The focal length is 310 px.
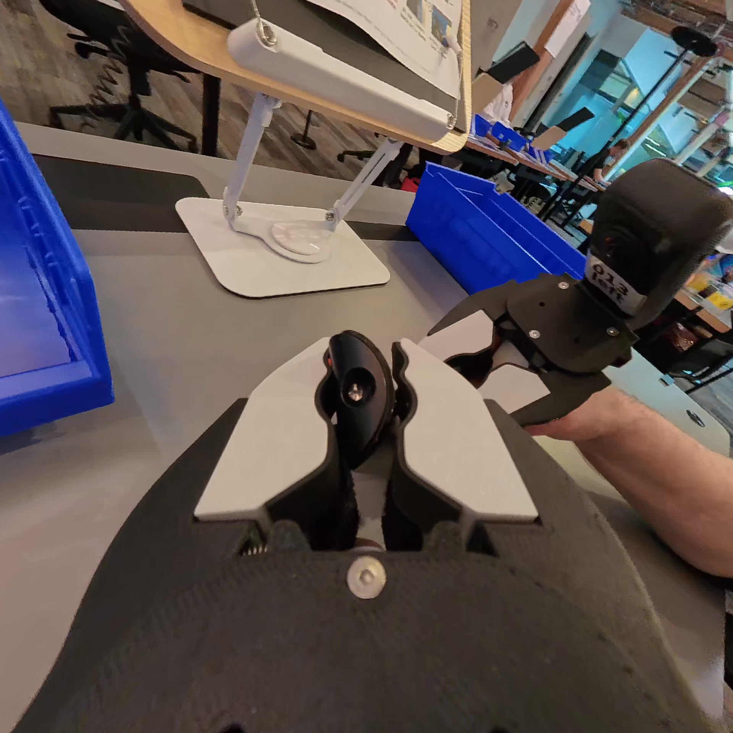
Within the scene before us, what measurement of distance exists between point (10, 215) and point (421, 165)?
2.90 m

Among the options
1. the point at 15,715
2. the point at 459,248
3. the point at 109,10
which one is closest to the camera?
the point at 15,715

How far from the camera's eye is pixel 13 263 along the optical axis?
221mm

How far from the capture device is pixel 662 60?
480.5 cm

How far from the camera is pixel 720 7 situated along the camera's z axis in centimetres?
426.2

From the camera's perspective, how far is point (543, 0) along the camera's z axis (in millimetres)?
4786

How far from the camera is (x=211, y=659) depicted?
0.04 metres

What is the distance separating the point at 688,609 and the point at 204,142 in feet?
7.42

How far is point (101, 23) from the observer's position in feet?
3.87

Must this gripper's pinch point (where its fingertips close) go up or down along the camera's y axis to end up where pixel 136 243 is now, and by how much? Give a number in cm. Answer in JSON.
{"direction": "up", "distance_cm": 10.3}

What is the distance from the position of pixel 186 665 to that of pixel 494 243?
49.4cm

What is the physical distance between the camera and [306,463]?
7.2 cm

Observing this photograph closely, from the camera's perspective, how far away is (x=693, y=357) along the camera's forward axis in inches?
66.79

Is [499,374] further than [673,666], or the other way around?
[499,374]

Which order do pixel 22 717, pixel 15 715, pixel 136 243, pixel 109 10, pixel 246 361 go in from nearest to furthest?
1. pixel 22 717
2. pixel 15 715
3. pixel 246 361
4. pixel 136 243
5. pixel 109 10

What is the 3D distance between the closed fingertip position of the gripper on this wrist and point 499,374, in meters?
0.09

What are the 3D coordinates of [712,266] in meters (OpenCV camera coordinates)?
(1.516, -0.437, 1.345)

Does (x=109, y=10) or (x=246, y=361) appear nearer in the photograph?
(x=246, y=361)

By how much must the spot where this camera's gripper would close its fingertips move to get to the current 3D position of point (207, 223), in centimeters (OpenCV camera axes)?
(-17.3, -14.4, 19.1)

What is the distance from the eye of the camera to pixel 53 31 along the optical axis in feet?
7.14

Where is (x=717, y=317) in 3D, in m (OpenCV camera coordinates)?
(1.455, -0.205, 1.275)

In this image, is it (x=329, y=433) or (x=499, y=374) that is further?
(x=499, y=374)

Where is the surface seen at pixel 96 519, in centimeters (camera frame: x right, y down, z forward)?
(-13.8, 7.8, 15.7)

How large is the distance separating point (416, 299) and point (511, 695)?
40.9cm

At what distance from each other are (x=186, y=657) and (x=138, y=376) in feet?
0.71

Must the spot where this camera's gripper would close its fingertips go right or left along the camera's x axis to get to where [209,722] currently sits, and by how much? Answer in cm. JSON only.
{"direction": "left", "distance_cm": 1.9}

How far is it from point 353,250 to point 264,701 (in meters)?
0.44
